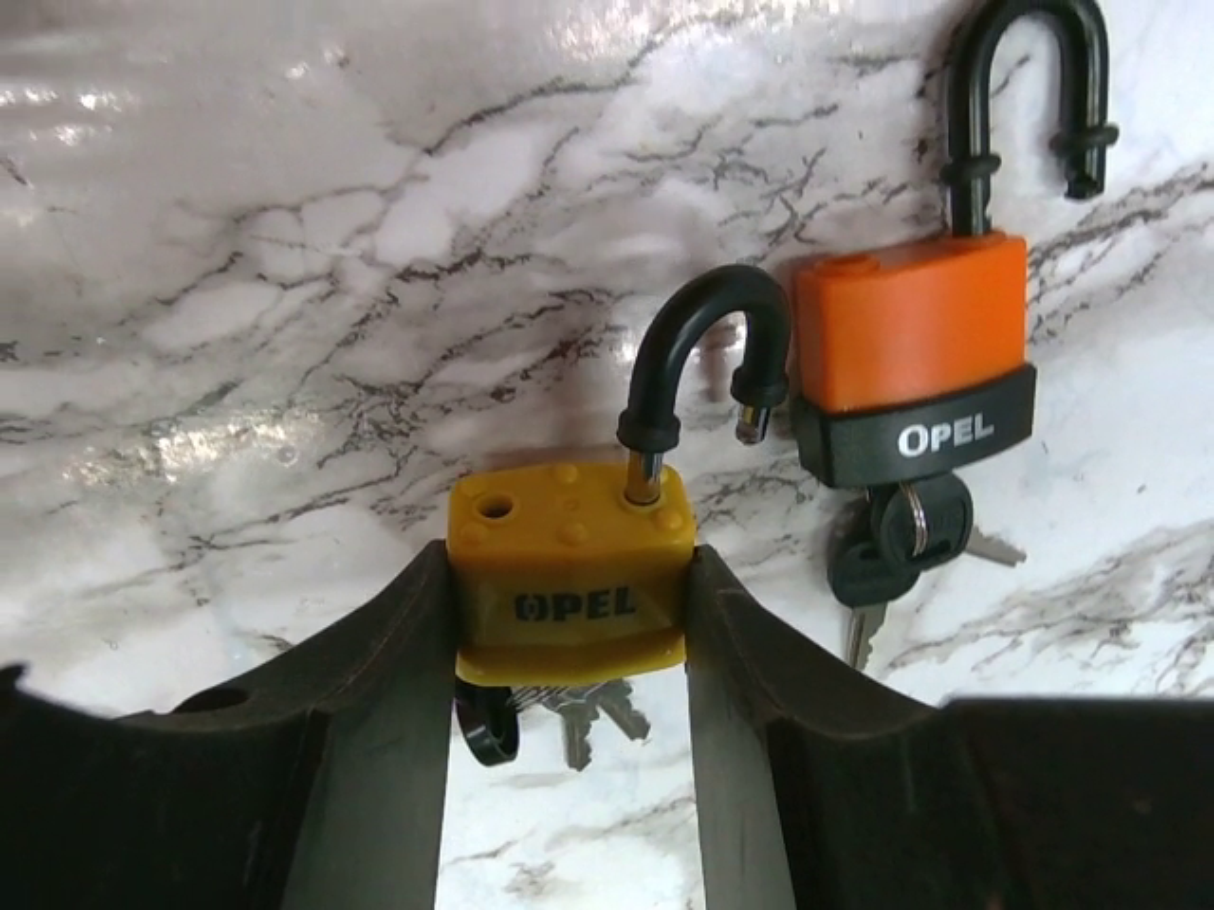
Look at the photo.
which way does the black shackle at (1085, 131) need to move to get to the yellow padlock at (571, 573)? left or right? Left.
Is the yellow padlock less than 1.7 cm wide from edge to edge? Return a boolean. False
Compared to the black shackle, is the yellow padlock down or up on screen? Down.
